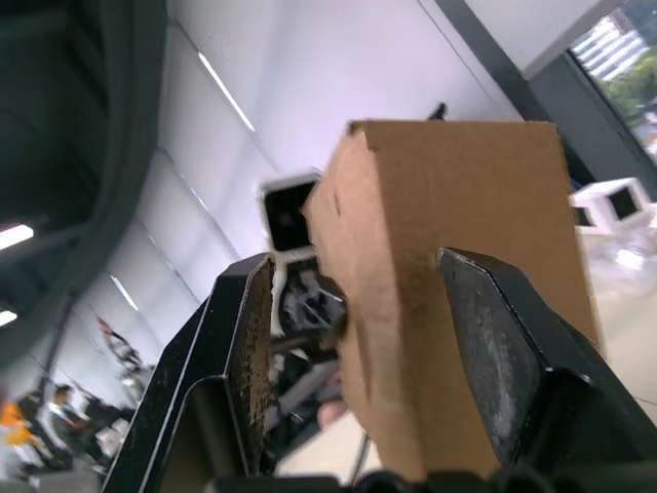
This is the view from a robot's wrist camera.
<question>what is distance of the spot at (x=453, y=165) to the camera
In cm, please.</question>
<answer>The spot at (x=453, y=165) sits about 10.5 centimeters away.</answer>
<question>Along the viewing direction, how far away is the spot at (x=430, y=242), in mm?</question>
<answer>101 millimeters or so.</answer>
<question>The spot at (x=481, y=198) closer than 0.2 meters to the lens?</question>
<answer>yes</answer>
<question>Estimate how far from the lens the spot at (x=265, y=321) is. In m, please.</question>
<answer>It's 0.083 meters away.</answer>
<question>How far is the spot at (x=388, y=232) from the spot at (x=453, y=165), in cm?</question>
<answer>approx 2.6 centimeters</answer>
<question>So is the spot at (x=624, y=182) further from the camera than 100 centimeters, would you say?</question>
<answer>no</answer>
